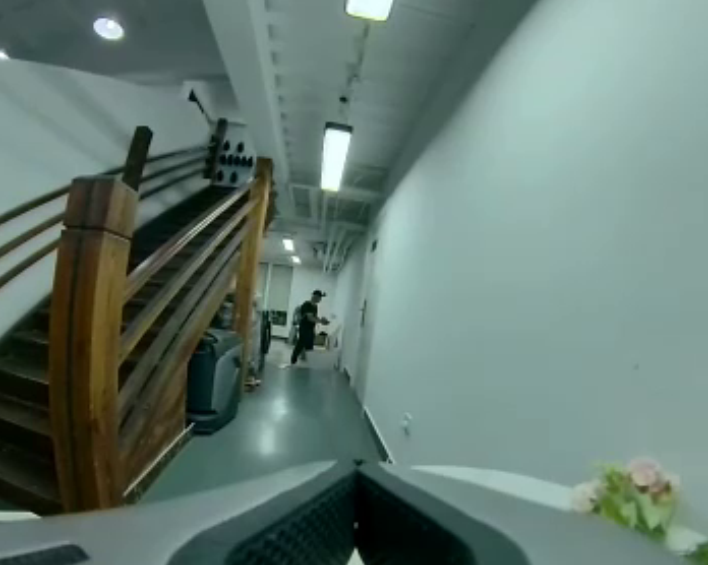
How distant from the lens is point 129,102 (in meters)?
2.376

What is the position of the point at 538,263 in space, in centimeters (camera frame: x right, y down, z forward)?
(50.7, -6.2, 77.7)

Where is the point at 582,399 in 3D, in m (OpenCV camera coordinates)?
(0.488, 0.237, 0.531)

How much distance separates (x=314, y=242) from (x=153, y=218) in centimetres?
201.6

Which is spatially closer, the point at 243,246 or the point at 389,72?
the point at 389,72

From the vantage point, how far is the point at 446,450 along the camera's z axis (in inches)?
42.24

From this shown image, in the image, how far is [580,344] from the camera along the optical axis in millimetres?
576

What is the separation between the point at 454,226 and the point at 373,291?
177.5cm

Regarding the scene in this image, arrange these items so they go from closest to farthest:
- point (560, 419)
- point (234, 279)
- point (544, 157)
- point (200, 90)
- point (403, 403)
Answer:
point (560, 419) → point (544, 157) → point (403, 403) → point (234, 279) → point (200, 90)

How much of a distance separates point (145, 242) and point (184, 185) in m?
1.322

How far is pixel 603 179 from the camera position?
1.856 feet

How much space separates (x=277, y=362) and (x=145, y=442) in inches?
112.63

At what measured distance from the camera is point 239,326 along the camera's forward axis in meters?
2.628

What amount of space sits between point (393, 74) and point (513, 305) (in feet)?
5.607

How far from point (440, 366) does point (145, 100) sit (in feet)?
12.093

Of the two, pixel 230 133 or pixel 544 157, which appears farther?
pixel 230 133

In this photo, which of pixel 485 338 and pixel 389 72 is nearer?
pixel 485 338

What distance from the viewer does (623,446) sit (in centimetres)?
40.1

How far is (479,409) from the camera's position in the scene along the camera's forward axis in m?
0.928

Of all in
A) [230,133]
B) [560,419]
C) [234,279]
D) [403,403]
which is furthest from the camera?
[230,133]

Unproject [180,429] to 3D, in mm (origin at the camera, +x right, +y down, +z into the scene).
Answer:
(-1081, 890, 1605)

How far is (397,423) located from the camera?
1.722m

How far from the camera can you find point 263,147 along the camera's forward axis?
2.573m
